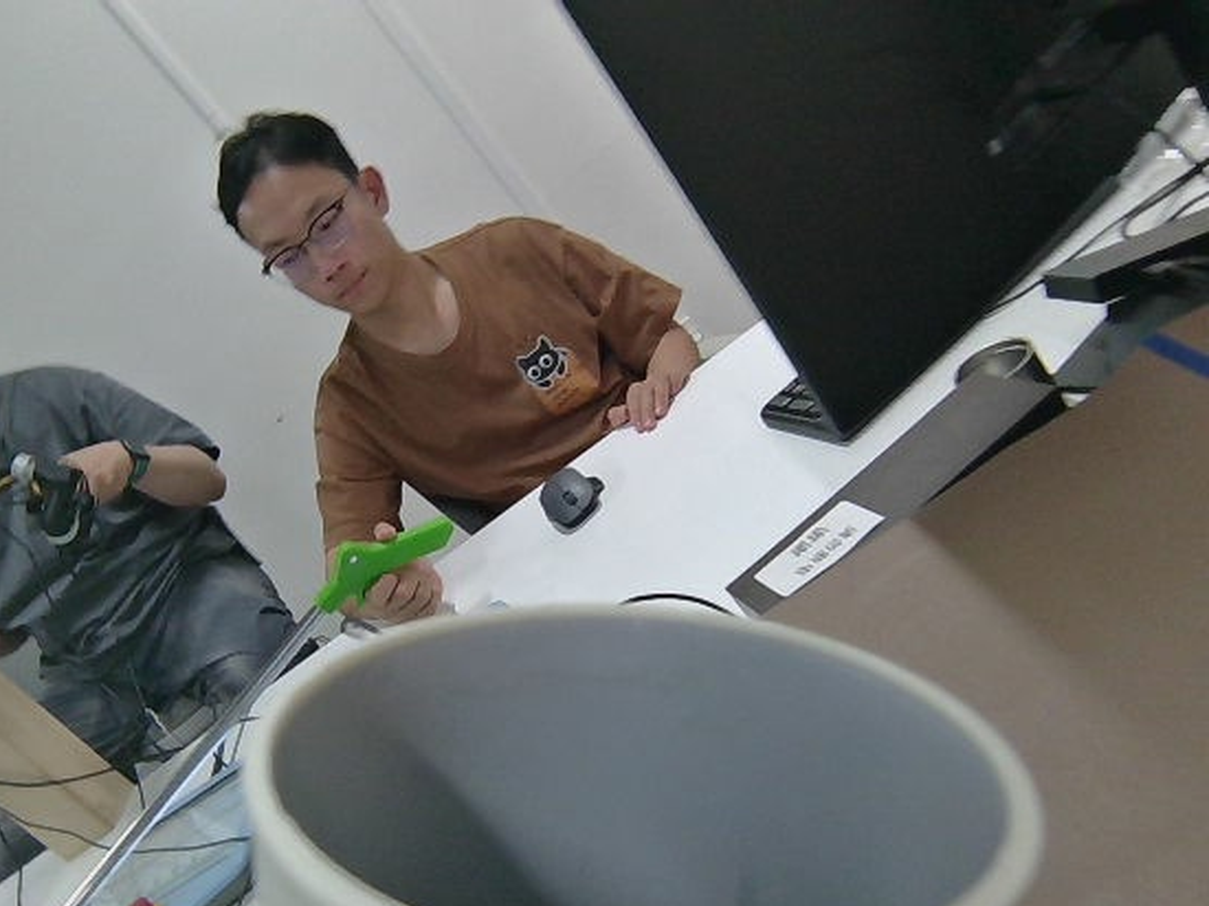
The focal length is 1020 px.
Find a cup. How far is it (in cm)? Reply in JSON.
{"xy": [590, 830], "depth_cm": 15.1}
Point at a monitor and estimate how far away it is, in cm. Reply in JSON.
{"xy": [884, 159], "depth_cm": 77.7}
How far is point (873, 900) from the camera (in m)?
0.137
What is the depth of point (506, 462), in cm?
137.8
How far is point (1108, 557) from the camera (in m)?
0.483
